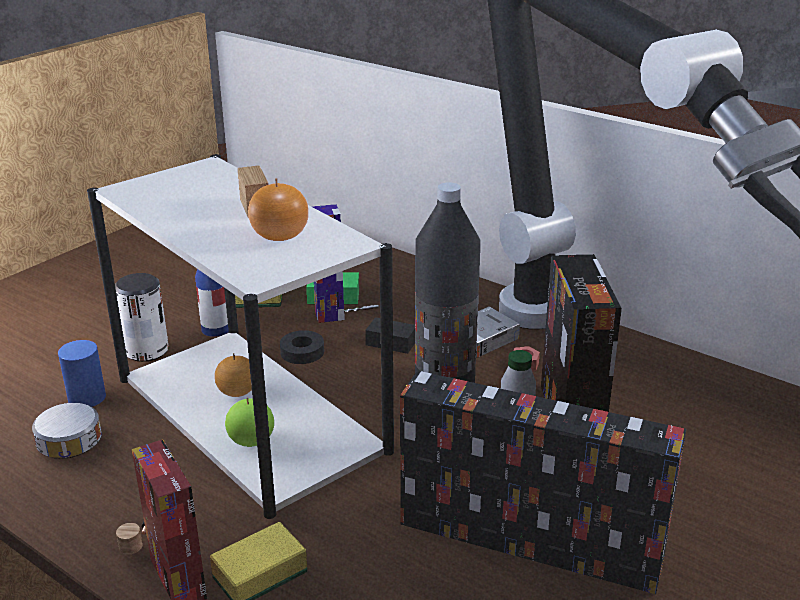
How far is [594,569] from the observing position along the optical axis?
109.0 cm

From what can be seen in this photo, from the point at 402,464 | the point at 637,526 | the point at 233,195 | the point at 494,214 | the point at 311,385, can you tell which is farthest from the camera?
the point at 494,214

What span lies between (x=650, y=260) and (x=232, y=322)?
66.7cm

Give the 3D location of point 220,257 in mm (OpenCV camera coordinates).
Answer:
(-206, -49, 1120)

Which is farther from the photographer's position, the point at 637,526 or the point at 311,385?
the point at 311,385

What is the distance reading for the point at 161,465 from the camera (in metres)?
1.018

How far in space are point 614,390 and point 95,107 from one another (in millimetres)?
1046

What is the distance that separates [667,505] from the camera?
101.2 centimetres

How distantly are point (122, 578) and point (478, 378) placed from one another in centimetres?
58.3

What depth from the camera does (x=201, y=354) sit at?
4.865 feet

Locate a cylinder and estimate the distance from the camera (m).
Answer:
[82,372], 1.353 m

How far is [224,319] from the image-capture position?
1542mm

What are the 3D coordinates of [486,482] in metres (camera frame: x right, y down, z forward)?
(0.096, 0.203, 1.090)

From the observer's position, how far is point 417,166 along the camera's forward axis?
1.774 meters

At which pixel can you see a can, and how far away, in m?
[66, 430], 1.279 m

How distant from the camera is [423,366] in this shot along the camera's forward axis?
54.30 inches

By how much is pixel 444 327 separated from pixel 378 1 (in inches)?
145.02

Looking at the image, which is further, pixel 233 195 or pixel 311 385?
pixel 311 385

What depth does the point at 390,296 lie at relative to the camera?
1.170 meters
